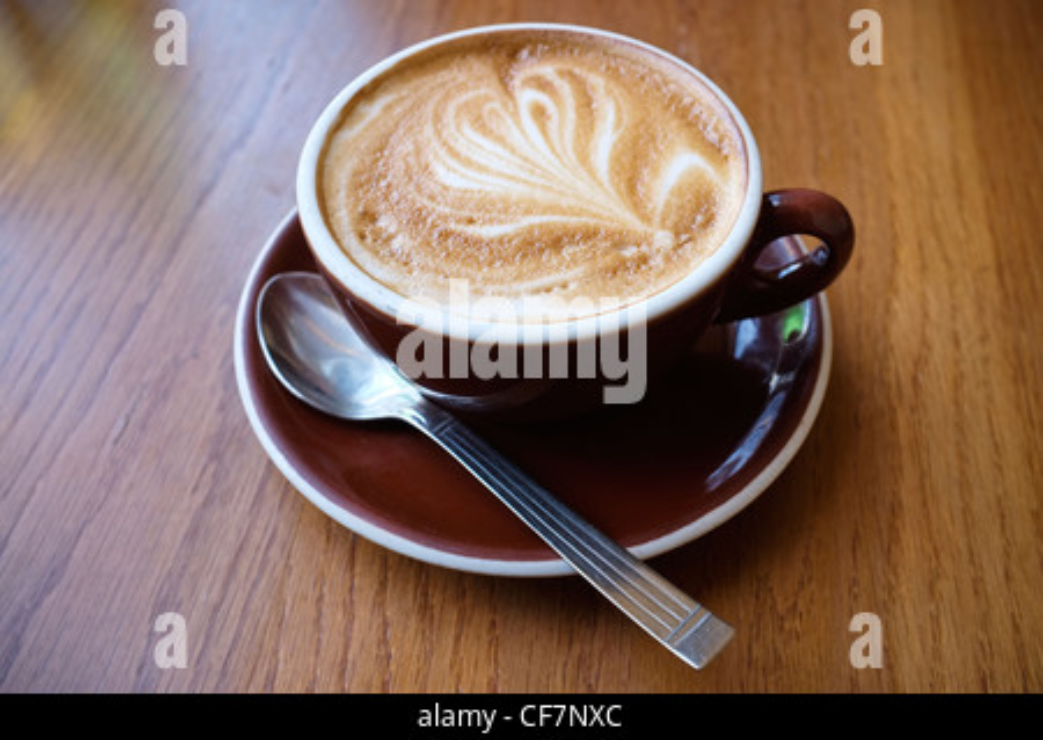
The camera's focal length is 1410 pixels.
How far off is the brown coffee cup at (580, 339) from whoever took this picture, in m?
Roughly 0.310 meters from the viewpoint.
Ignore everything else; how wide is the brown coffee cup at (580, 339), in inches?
Roughly 4.6 inches.
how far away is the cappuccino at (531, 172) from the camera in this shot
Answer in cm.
Estimated at 35.5 centimeters.
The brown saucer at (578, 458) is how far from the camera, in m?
Approximately 0.347 meters.
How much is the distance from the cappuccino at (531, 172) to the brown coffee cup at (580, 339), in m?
They're about 0.063 meters apart.
